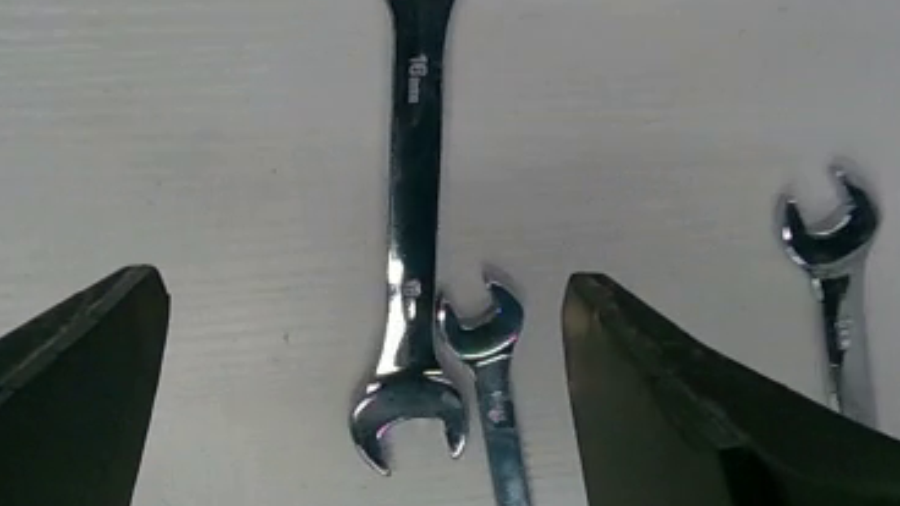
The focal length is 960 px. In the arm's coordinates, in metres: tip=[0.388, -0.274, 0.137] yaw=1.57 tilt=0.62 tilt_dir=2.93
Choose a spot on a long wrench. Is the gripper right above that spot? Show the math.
Long wrench: at (412, 155)
Going straight down, the gripper lands at: (318, 133)
Error right in the image ~ 0.025 m
Error up in the image ~ -0.006 m
Image right, in the arm's axes = (cos(yaw), sin(yaw)) = (cos(1.57), sin(1.57)) = (0.001, 1.000)
Image up, in the arm's axes = (-sin(yaw), cos(yaw)) = (-1.000, 0.001)
Move = error right * image right + error up * image up = 0.025 * (0.001, 1.000) + (-0.006) * (-1.000, 0.001) = (0.006, 0.025) m
New position = tip + move = (0.388, -0.274) + (0.006, 0.025) = (0.394, -0.249) m
Distance to move = sqrt(0.006**2 + 0.025**2) = 0.026 m
Lined up (within 0.02 m)? 0.026 >= 0.02, so no
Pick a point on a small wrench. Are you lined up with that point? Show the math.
Small wrench: at (505, 473)
Going straight down, the gripper lands at: (318, 133)
Error right in the image ~ 0.054 m
Error up in the image ~ -0.107 m
Image right, in the arm's axes = (cos(yaw), sin(yaw)) = (cos(1.57), sin(1.57)) = (0.001, 1.000)
Image up, in the arm's axes = (-sin(yaw), cos(yaw)) = (-1.000, 0.001)
Move = error right * image right + error up * image up = 0.054 * (0.001, 1.000) + (-0.107) * (-1.000, 0.001) = (0.107, 0.054) m
New position = tip + move = (0.388, -0.274) + (0.107, 0.054) = (0.495, -0.220) m
Distance to move = sqrt(0.107**2 + 0.054**2) = 0.120 m
Lined up (within 0.02 m)? 0.120 >= 0.02, so no
